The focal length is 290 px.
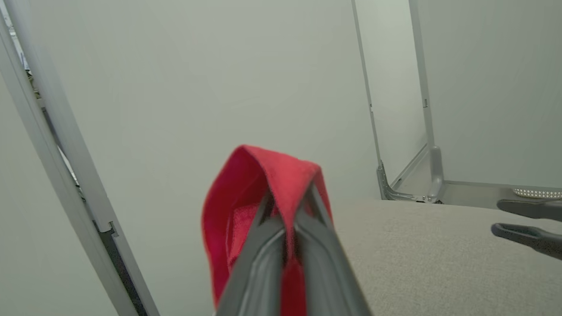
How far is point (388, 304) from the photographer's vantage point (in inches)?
15.18

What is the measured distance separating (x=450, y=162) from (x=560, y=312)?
62.5cm

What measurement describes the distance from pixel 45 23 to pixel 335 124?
2.835 feet

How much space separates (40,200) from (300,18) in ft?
2.766

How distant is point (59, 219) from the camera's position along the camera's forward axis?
0.548 meters

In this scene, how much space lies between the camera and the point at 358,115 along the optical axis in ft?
3.940

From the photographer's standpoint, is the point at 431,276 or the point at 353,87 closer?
the point at 431,276

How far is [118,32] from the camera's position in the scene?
0.598 m

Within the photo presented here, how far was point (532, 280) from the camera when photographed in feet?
1.184

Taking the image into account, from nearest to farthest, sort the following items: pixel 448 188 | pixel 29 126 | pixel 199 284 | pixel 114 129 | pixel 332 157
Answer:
pixel 29 126
pixel 114 129
pixel 199 284
pixel 448 188
pixel 332 157

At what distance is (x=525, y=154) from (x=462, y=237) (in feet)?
1.482

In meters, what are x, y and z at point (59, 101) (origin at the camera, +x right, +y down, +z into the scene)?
(-0.402, -0.102, 0.541)

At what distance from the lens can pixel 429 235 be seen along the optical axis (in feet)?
1.704

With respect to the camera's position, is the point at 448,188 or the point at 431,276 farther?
the point at 448,188

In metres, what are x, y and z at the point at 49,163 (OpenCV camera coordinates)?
(-0.417, 0.009, 0.538)

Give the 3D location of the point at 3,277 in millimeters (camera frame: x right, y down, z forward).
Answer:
(-465, 201, 491)

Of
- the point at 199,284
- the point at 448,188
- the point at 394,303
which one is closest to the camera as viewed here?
the point at 394,303

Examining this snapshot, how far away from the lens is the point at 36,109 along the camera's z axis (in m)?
0.521

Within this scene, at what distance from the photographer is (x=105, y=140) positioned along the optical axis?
0.592 m

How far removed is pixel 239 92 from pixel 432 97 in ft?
1.865

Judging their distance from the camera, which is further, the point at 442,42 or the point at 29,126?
the point at 442,42

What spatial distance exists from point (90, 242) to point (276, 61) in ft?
2.172

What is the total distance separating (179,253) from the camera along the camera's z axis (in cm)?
70.5
